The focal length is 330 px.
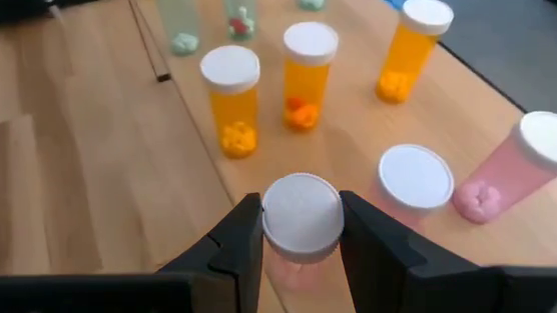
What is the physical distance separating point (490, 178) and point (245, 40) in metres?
0.185

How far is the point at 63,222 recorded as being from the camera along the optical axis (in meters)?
0.312

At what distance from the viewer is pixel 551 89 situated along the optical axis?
5.444 feet

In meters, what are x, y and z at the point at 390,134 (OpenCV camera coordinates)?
(0.070, -0.014, 0.203)

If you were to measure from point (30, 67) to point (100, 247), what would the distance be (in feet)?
0.987

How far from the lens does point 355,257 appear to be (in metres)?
0.085

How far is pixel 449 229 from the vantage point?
0.173 meters

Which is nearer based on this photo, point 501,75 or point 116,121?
point 116,121

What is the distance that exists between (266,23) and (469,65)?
6.062 feet

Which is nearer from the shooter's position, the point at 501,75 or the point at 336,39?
the point at 336,39

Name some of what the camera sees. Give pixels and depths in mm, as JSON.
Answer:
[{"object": "pink plastic medicine bottle", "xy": [302, 232], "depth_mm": 94}, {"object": "pale green bottles", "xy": [178, 12], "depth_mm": 207}, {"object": "shelf", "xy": [345, 150], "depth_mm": 196}]

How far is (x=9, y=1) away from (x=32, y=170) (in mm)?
311

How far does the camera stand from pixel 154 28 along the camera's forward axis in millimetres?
254

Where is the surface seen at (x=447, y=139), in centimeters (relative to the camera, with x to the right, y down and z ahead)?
(10.5, -1.1, 20.3)

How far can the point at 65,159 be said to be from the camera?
13.84 inches

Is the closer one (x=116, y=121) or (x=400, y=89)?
(x=400, y=89)

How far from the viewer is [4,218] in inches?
12.25

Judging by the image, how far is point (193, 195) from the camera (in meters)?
0.334
